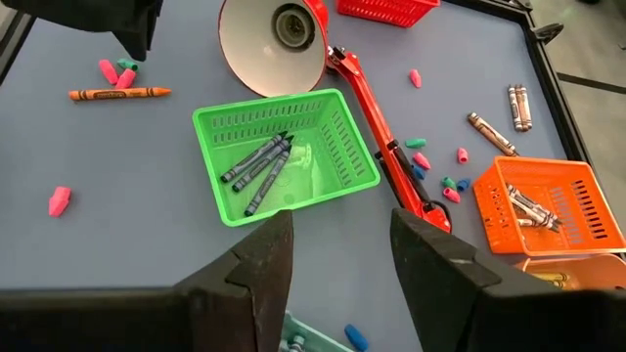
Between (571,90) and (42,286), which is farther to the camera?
(571,90)

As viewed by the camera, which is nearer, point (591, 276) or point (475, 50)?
point (591, 276)

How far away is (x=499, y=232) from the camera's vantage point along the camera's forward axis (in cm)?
36.1

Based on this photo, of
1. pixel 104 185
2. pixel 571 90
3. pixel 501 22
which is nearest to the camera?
pixel 104 185

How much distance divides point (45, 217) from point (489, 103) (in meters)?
0.563

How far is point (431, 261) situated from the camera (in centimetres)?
7.7

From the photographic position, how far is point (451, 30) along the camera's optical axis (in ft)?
1.747

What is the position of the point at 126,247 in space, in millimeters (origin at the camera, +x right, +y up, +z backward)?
(-161, -61, -275)

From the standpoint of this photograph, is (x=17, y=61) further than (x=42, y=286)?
Yes

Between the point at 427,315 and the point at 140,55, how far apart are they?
12.20 inches

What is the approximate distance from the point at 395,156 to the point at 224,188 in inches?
7.26

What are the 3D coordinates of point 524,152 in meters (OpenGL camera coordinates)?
(0.312, 0.038, -0.463)

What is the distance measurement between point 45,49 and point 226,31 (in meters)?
0.185

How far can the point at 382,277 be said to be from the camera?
12.93 inches

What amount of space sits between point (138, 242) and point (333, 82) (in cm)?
29.1

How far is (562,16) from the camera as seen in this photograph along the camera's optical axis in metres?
2.626

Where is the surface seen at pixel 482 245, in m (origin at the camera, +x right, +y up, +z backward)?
(0.204, -0.081, -0.377)

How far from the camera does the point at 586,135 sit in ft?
6.818

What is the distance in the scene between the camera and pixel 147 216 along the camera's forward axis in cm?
28.9

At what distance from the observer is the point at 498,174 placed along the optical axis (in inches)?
14.09

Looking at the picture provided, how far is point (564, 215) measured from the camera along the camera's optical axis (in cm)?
41.7

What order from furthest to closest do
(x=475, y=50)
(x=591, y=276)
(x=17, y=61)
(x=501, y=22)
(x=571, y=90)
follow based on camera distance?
(x=571, y=90), (x=501, y=22), (x=475, y=50), (x=591, y=276), (x=17, y=61)
